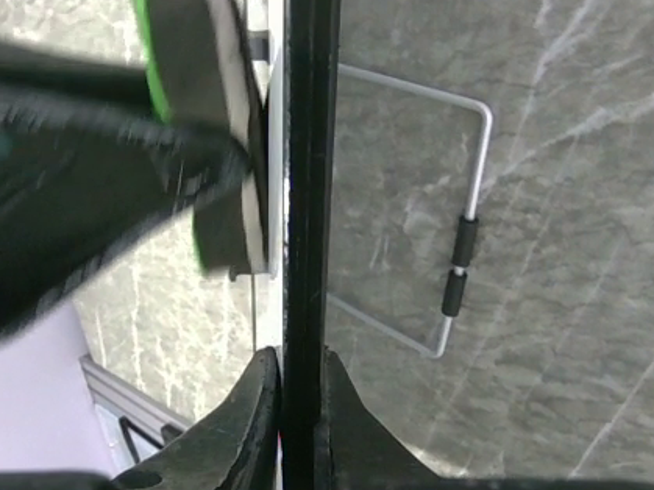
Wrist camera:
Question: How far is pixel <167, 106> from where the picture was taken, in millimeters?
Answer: 128 mm.

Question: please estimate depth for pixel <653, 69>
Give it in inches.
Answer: 9.4 in.

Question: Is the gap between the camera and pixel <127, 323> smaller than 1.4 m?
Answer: Yes.

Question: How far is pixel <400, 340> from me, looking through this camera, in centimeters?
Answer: 38.6 cm.

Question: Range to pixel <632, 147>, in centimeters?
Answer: 25.2 cm.

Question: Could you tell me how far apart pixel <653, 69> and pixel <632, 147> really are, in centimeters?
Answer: 3.1 cm.

